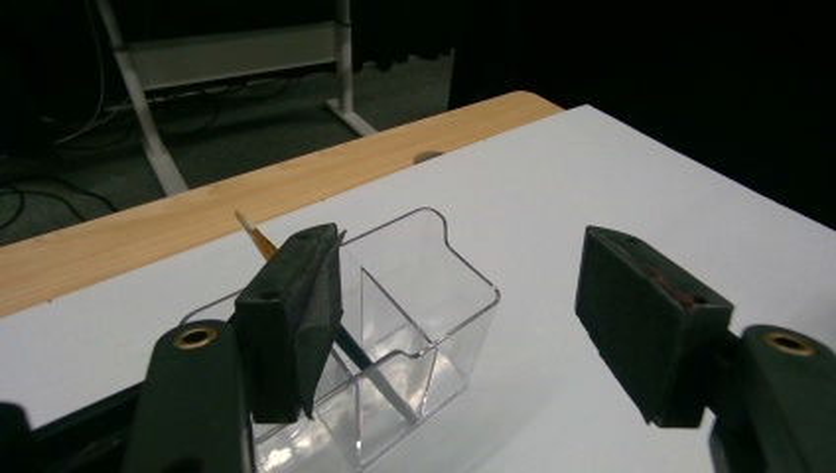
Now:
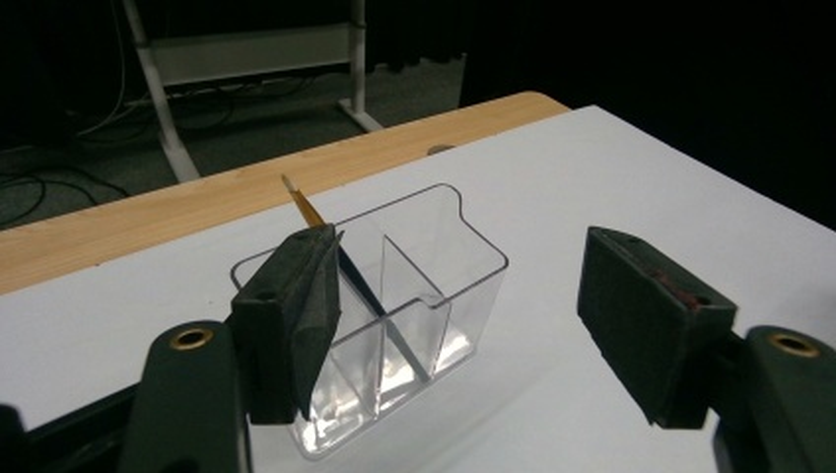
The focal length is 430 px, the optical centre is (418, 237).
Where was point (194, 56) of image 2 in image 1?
[175, 59]
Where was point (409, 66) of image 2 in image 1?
[397, 63]
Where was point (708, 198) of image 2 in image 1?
[709, 201]
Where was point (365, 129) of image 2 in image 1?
[354, 129]
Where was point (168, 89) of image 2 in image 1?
[150, 93]
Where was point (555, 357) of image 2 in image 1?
[554, 387]
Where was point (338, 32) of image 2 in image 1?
[323, 31]
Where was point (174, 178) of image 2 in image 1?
[158, 186]
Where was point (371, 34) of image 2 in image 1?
[357, 32]
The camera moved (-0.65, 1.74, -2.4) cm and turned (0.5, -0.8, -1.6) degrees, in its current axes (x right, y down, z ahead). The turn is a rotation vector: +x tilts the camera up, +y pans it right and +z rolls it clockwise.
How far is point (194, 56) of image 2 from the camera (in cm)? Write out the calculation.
Same point in image 1: (175, 59)
Lens distortion: small
Without the rotation = (175, 59) rotated by (-0.5, 0.8, 1.6) degrees = (189, 58)
Parallax in x = 189 - 194 = -5 px, too small to triangulate
Estimated depth ≈ 144.9 cm
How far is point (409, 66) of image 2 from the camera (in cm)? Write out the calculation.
Same point in image 1: (397, 63)
Lens distortion: small
Without the rotation = (397, 63) rotated by (-0.5, 0.8, 1.6) degrees = (408, 67)
Parallax in x = 408 - 409 = -1 px, too small to triangulate
Estimated depth ≈ 244.7 cm
